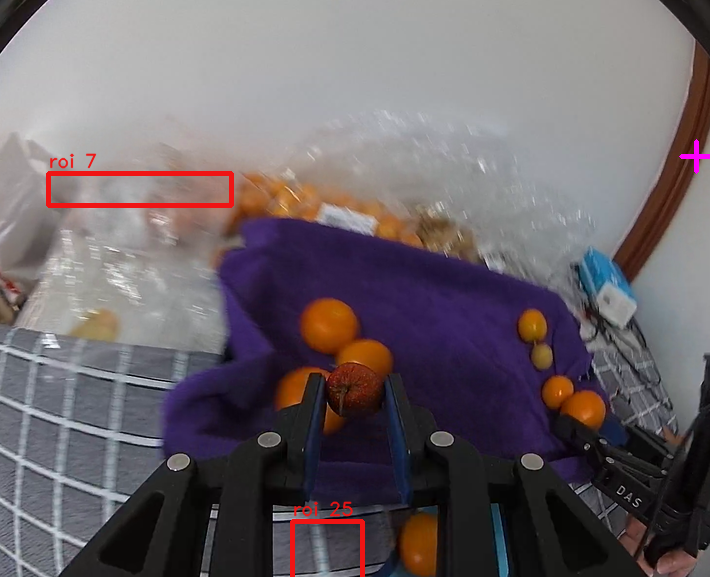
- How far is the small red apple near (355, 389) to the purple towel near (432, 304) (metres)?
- 0.187 m
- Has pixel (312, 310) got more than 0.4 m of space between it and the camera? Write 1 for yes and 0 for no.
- 0
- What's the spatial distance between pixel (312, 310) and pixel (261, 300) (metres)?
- 0.036 m
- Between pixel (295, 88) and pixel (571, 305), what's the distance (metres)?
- 0.472 m
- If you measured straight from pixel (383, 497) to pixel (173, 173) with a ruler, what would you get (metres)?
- 0.299 m
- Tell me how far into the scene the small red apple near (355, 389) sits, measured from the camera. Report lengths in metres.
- 0.105 m
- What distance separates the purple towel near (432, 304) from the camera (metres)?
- 0.276 m
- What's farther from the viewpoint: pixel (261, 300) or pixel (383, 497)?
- pixel (261, 300)
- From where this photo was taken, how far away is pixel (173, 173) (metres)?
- 0.226 m
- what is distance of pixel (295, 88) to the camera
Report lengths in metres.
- 0.293 m
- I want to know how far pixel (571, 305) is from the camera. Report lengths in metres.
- 0.361 m
